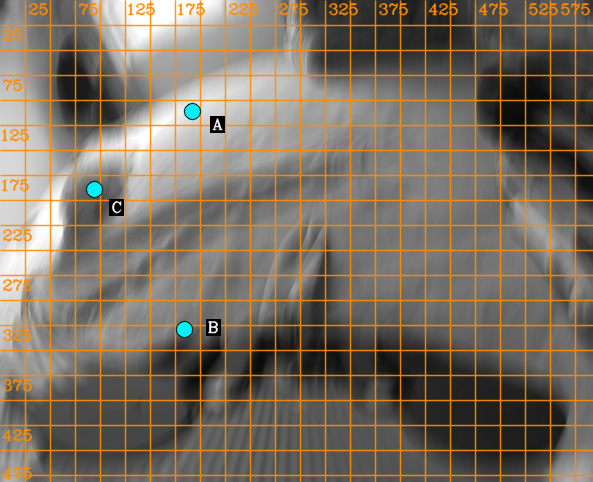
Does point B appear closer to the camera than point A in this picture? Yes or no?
Yes.

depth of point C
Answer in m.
0.447

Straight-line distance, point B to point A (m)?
0.852

